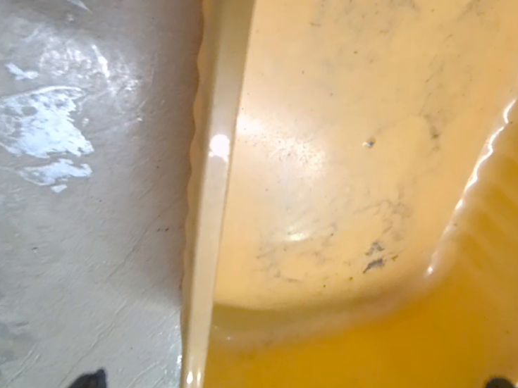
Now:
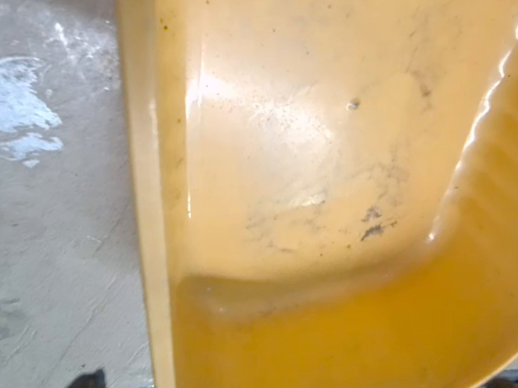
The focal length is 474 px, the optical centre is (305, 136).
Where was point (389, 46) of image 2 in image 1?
[406, 90]
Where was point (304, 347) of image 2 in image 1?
[304, 377]
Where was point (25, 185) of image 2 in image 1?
[49, 209]
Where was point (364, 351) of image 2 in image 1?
[362, 382]
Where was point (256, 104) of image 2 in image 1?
[279, 140]
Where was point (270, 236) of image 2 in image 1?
[279, 266]
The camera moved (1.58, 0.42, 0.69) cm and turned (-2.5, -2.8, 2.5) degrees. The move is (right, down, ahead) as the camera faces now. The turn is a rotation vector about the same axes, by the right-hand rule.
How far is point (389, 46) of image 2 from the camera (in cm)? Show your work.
Same point in image 1: (406, 90)
Lens distortion: small
Without the rotation = (406, 90) rotated by (2.5, 2.8, -2.5) degrees = (429, 63)
Disparity in x = 429 - 389 = 40 px
Pixels from centre = 429 - 305 = 124 px
Depth = (focal length × move right - pixels from centre × move ahead) / disparity = (474 × 1.58 - 124 × 0.69) / 40 = (748.92 - 85.56) / 40 = 663.36 / 40 = 16.6 cm
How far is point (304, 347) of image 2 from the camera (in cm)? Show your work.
Same point in image 1: (304, 377)
Lens distortion: small, but non-square pixels can throw off triangulation
Depth ≈ 22.0 cm
